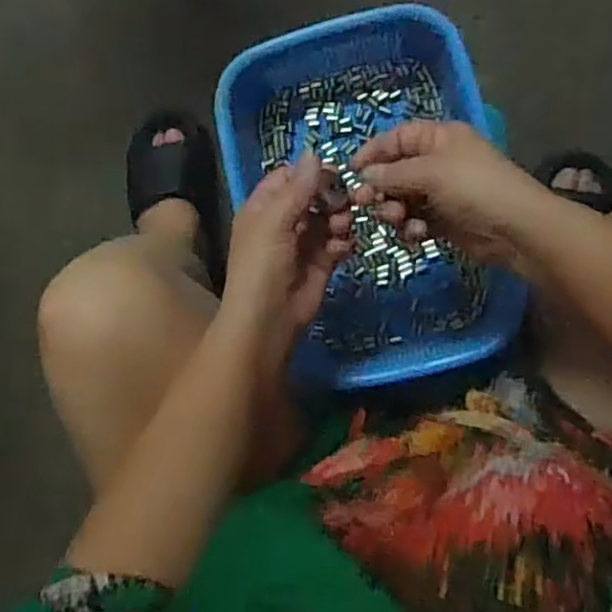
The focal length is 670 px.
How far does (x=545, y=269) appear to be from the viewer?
0.39 metres

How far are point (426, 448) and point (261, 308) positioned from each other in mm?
156

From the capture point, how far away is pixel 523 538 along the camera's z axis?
0.29m

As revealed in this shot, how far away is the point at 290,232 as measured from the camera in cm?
42.5

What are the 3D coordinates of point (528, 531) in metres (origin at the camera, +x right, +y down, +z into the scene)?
(0.095, 0.096, 0.291)

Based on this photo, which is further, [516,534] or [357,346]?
[357,346]

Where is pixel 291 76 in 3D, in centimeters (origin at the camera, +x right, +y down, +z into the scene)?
(-1.4, -20.8, 59.2)

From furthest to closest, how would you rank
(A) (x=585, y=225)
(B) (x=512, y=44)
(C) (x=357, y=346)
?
(B) (x=512, y=44) → (C) (x=357, y=346) → (A) (x=585, y=225)

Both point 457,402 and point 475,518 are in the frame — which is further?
point 457,402

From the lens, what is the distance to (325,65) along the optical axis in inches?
23.14

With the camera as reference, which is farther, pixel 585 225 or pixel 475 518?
pixel 585 225

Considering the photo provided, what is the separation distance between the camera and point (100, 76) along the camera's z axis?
1.00 metres

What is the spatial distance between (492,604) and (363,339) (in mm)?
354

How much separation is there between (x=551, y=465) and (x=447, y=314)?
0.25m

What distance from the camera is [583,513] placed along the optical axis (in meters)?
0.31

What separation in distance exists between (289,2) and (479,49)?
10.92 inches

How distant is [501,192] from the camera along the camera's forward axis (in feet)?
1.25

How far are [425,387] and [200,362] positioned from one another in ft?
0.79

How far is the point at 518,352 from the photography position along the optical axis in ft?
1.75

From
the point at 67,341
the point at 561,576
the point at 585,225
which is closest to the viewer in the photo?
the point at 561,576

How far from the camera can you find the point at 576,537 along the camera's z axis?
0.967ft

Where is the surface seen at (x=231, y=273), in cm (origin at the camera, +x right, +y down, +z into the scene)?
(-4.8, -2.2, 43.3)

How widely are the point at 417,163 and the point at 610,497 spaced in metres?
0.21
